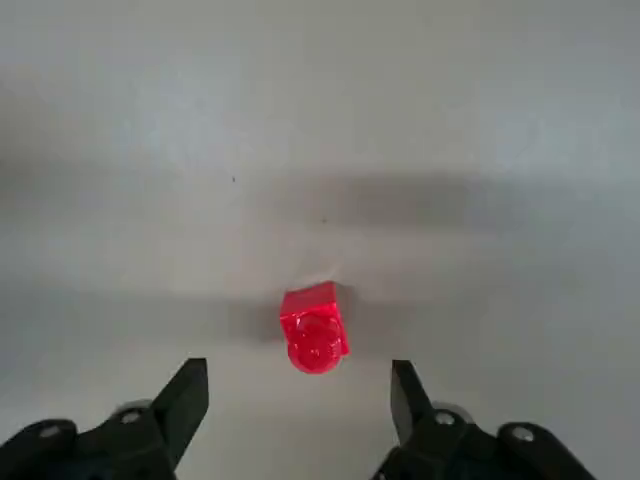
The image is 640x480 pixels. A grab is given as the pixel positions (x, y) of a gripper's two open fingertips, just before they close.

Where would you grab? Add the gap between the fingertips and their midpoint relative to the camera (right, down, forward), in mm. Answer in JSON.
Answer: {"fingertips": [[269, 333], [360, 309]], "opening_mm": 53, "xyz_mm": [-4, 43, 220]}

